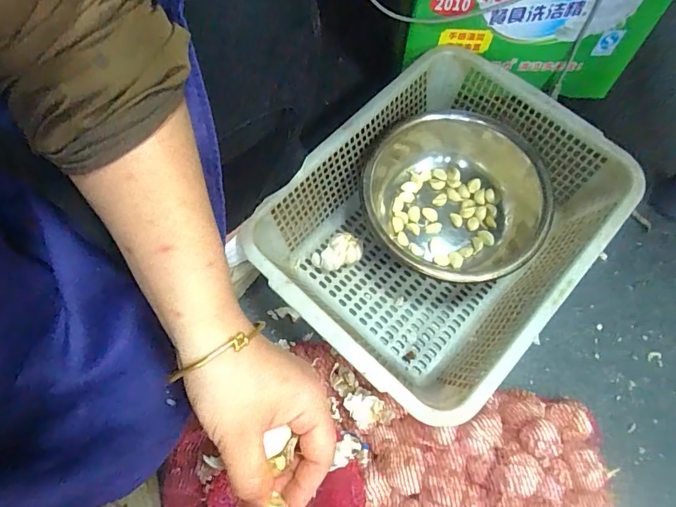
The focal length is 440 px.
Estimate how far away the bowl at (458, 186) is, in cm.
68.4
